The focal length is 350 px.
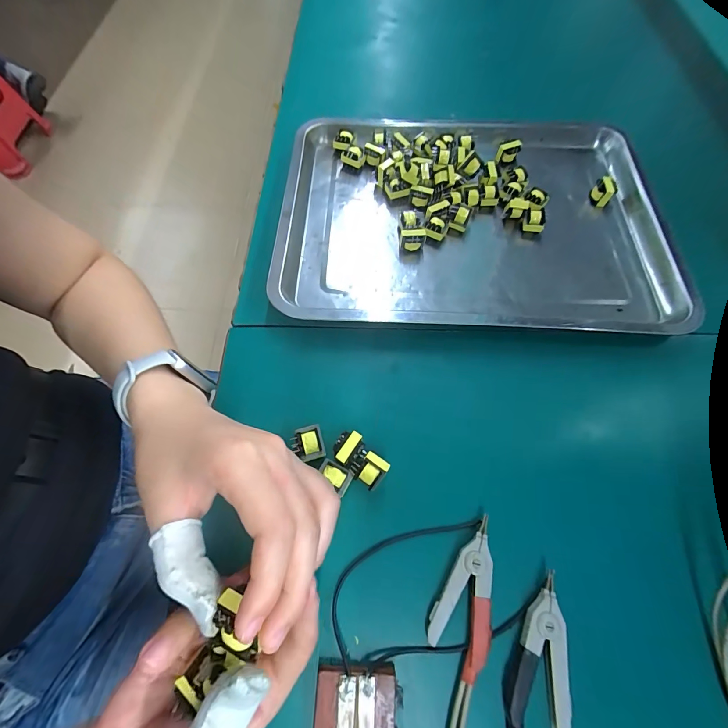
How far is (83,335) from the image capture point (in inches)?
11.01

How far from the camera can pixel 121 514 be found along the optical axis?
0.340 meters

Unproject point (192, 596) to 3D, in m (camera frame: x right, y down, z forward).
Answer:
(-0.077, 0.104, 0.155)

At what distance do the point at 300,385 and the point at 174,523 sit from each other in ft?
0.581

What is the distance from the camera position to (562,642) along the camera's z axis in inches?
8.70

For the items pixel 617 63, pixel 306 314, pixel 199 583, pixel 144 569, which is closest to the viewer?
pixel 199 583

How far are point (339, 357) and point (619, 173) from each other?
0.394 meters

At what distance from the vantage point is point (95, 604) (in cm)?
31.9

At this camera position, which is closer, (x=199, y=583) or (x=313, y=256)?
(x=199, y=583)

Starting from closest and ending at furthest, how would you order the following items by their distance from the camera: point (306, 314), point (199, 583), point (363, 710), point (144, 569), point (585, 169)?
point (199, 583) < point (363, 710) < point (306, 314) < point (144, 569) < point (585, 169)

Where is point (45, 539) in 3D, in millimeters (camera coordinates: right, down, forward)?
(-276, 152, 301)

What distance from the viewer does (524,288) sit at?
338 mm

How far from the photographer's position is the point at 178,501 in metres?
0.171

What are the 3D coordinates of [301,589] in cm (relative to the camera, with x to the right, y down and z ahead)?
(-2.9, 10.3, 15.9)

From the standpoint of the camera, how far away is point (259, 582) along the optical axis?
146 millimetres

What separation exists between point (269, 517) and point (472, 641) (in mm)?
172

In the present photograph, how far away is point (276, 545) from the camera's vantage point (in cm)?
15.0

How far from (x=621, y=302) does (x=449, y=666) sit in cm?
33.8

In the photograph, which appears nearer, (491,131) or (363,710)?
(363,710)

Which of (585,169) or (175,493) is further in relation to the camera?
(585,169)

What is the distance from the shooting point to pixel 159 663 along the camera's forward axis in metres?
0.158

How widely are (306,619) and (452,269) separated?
1.006 feet

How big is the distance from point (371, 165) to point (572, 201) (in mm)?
234
